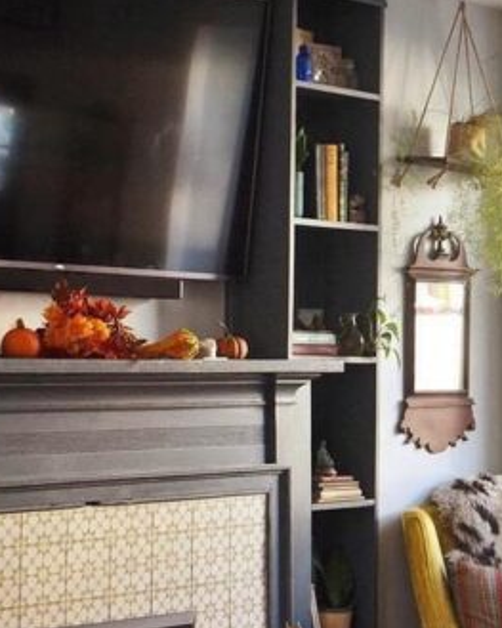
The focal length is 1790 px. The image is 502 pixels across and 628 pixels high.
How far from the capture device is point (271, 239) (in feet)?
17.6

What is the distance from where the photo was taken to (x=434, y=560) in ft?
18.0

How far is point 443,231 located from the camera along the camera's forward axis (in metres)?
5.84

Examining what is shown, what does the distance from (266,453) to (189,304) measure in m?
0.51

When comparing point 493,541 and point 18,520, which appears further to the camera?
point 493,541

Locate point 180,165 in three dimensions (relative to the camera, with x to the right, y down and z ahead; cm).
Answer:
(-20, -42, 509)

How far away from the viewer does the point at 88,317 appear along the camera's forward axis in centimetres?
465

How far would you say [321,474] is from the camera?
5510mm

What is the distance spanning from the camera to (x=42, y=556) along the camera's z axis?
4.63 meters

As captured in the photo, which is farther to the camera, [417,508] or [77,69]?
[417,508]

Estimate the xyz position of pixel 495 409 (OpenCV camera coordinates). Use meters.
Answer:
(0.84, 0.33, 6.13)

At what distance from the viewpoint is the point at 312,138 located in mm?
5741

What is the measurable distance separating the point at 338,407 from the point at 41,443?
1.38 metres

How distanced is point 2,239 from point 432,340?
5.68 ft

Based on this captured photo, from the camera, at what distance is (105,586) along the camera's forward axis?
479 cm

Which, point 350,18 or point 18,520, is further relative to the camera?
point 350,18

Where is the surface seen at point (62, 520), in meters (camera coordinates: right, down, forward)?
(-0.49, 0.54, 4.68)

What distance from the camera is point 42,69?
4.70 metres

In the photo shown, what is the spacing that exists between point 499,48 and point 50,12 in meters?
2.00

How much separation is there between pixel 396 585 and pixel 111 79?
1901 mm

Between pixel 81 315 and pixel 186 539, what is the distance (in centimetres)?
77
